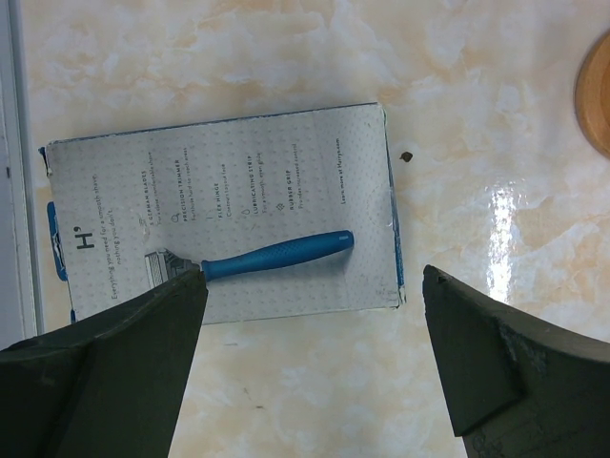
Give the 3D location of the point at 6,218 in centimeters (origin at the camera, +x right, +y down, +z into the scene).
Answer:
(-23.0, -0.8, 27.9)

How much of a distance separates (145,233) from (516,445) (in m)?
0.19

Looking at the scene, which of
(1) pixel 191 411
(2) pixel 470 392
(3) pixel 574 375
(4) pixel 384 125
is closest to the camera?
(3) pixel 574 375

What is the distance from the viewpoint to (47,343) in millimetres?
76

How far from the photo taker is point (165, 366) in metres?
0.11

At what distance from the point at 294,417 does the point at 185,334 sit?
159mm

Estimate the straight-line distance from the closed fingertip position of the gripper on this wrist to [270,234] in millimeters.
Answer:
62

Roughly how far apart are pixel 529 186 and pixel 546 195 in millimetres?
12

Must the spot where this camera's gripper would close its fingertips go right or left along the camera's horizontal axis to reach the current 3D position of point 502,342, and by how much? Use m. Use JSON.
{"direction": "right", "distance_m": 0.043}

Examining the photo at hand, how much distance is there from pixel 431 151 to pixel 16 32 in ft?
0.89

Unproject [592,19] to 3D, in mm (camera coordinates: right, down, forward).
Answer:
(167, -124, 218)

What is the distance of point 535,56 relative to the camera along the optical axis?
0.725ft

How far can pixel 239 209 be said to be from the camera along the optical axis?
204 mm

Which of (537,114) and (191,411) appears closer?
(537,114)

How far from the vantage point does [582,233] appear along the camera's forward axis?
0.23 meters

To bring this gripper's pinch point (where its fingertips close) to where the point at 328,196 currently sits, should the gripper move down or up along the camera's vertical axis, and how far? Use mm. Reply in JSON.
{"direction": "up", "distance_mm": 37}

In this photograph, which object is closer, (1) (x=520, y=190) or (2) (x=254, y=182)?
(2) (x=254, y=182)

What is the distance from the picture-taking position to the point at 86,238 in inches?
8.23

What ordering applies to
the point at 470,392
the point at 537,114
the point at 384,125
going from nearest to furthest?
the point at 470,392 < the point at 384,125 < the point at 537,114

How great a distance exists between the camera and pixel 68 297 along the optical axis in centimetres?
25.3

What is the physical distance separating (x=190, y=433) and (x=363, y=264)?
0.573 ft

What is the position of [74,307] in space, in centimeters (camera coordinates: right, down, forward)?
(-13.6, 4.5, 21.4)

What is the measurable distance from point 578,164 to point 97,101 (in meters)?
0.30

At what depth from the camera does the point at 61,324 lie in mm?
254

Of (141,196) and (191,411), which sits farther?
(191,411)

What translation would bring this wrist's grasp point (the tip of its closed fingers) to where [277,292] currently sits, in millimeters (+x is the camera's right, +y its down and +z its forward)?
(-19, 16, 60)

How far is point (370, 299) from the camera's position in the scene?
20.8cm
